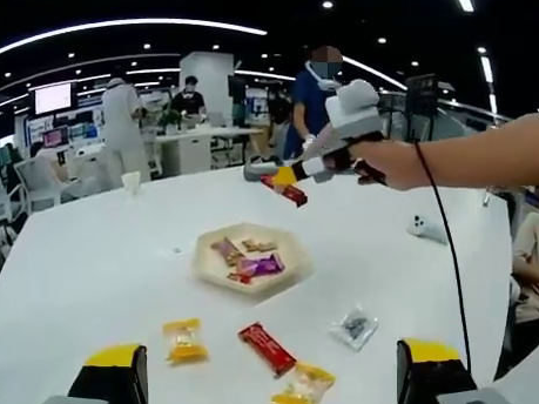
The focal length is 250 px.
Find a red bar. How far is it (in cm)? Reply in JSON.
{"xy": [267, 349], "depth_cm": 28.5}
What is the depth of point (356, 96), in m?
0.27
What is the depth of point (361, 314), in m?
0.35
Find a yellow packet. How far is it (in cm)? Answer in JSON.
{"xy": [183, 341], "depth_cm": 27.9}
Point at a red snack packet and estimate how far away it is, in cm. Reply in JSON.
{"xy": [285, 189], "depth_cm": 38.7}
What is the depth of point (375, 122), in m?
0.27
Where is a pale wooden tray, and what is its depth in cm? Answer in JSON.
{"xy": [208, 276], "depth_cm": 40.1}
